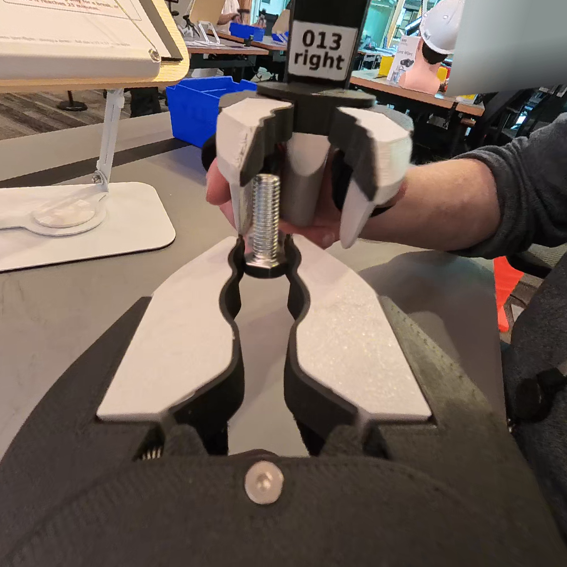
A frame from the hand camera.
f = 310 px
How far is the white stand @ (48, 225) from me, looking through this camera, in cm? 32.1
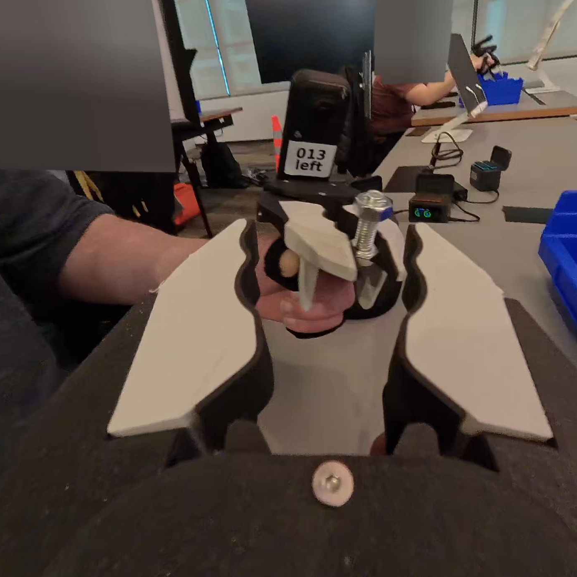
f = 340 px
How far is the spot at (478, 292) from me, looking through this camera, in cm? 8.5
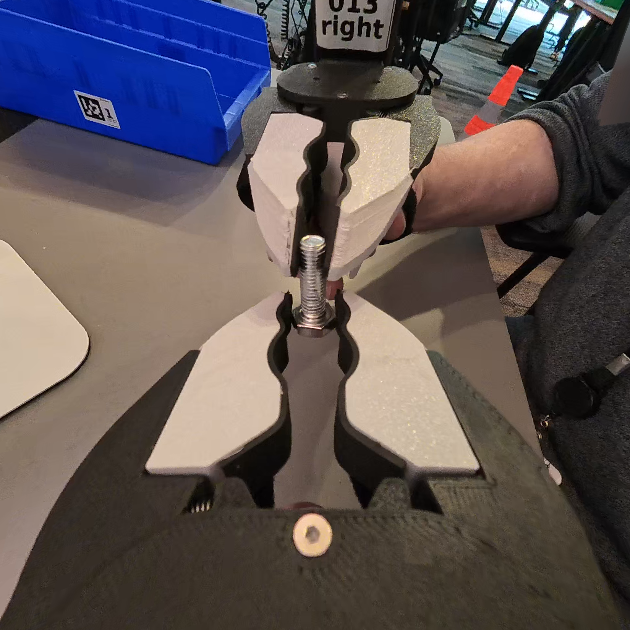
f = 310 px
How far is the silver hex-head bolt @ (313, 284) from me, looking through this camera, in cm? 11.0
